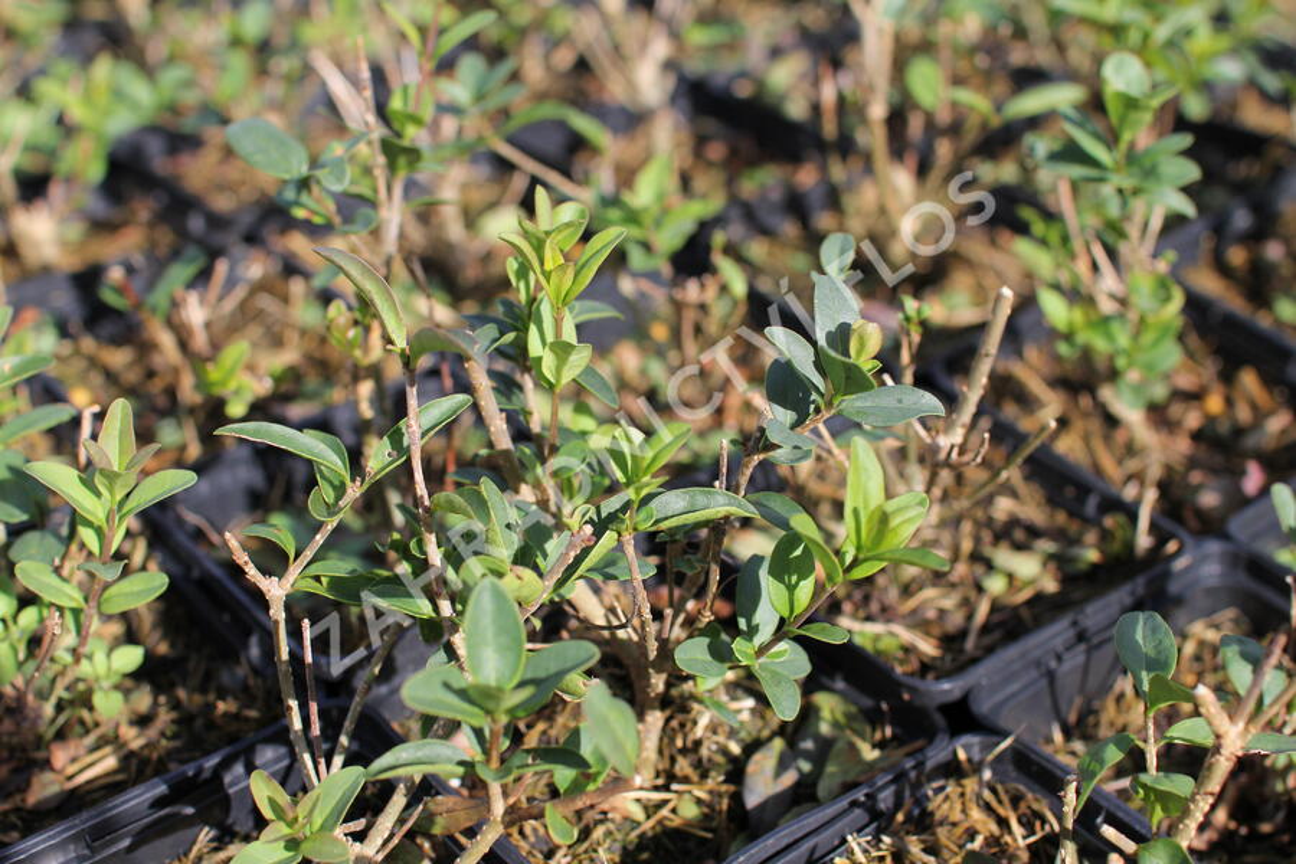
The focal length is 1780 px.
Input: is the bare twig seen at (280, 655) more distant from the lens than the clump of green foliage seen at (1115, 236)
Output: nope
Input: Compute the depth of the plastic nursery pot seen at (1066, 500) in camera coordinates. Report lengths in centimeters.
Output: approximately 52.8 centimeters
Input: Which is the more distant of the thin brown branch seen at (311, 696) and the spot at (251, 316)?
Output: the spot at (251, 316)
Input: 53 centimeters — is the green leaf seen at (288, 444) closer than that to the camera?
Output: yep
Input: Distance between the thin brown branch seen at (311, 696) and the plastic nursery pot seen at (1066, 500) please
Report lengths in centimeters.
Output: approximately 24.4 centimeters
